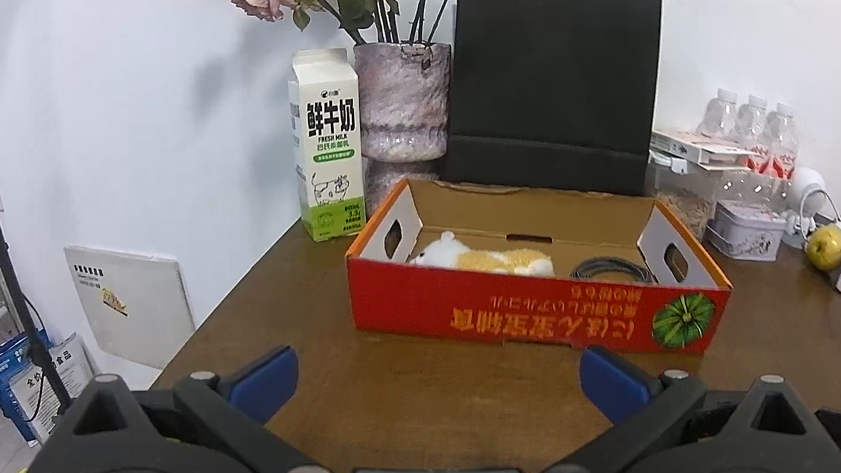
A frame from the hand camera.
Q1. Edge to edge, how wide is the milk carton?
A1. 0.078 metres

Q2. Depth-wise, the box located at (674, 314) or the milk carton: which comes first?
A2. The box

